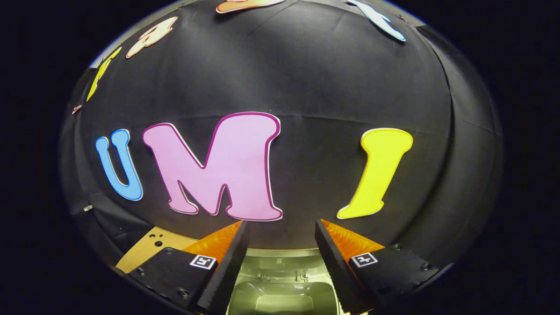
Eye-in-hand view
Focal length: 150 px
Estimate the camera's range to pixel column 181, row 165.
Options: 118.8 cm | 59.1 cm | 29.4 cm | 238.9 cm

29.4 cm

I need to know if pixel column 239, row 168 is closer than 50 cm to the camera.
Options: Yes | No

Yes

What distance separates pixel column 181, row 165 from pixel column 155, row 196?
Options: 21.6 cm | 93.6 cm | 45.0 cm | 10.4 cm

21.6 cm

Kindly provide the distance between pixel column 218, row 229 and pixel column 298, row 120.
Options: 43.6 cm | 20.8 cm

43.6 cm

